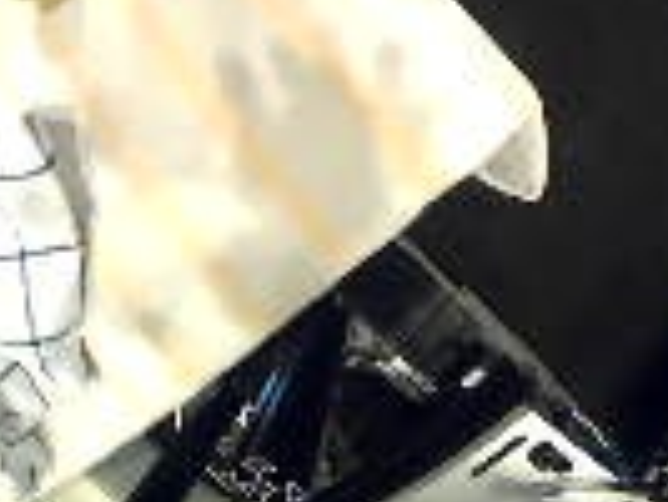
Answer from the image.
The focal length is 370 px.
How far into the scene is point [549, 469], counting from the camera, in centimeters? Approximately 15.8 centimeters.
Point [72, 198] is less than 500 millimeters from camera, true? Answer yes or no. Yes.
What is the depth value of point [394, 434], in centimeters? Approximately 59.4 centimeters.
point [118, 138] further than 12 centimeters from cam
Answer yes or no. Yes.
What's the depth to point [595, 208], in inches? Approximately 30.8 inches.
